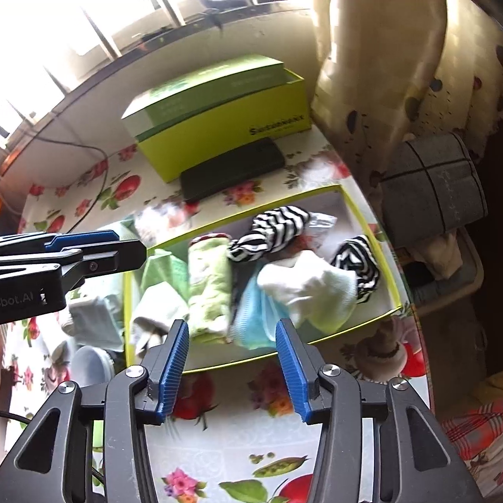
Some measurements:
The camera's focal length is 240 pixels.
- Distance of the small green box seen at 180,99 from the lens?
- 26.6 cm
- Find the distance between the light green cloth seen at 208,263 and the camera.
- 24.0 cm
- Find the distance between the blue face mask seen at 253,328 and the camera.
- 21.2 cm
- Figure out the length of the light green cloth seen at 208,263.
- 10.8 cm
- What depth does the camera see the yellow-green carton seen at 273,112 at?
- 31.1 cm
